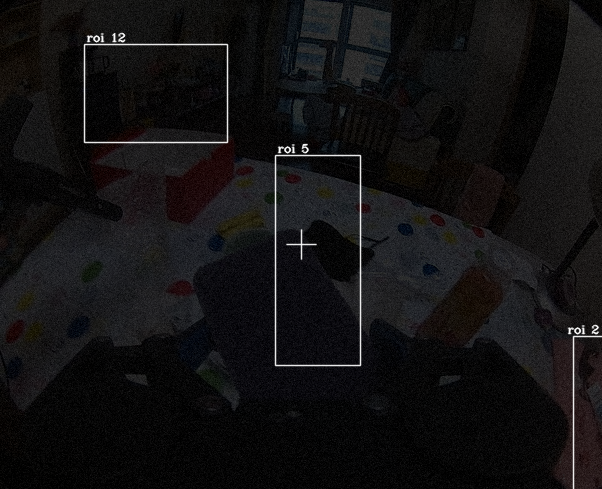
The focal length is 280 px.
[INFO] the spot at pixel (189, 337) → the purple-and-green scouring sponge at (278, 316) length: 4 cm
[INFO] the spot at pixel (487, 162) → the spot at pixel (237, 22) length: 400 cm
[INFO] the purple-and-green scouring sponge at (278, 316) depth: 12 cm
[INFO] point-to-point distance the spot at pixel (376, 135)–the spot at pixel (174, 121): 239 cm
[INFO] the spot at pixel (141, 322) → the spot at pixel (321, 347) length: 29 cm
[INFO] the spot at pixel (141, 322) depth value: 31 cm
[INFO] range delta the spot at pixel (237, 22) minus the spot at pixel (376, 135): 142 cm
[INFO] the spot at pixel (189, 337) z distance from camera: 11 cm
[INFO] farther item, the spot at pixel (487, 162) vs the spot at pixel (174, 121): the spot at pixel (174, 121)
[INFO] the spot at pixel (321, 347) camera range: 12 cm
